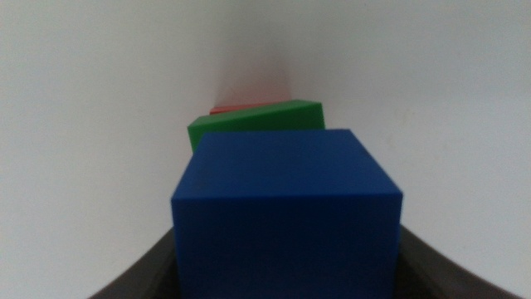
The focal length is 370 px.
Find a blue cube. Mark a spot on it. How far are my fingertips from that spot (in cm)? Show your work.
Where the fingertips would meet: at (281, 241), depth ≈ 11.9 cm
Blue cube: at (286, 200), depth ≈ 9.4 cm
Forward = object depth - fingertip depth = 9.4 - 11.9 = -2.5 cm
Right of the fingertips ≈ 0.1 cm
Down from the fingertips ≈ -1.6 cm
Total distance = √(forward² + right² + down²) = √((-2.5)² + 0.1² + (-1.6)²) = 3.0 cm
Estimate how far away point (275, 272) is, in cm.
9.8
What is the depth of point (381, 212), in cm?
9.6
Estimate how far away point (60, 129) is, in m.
0.23
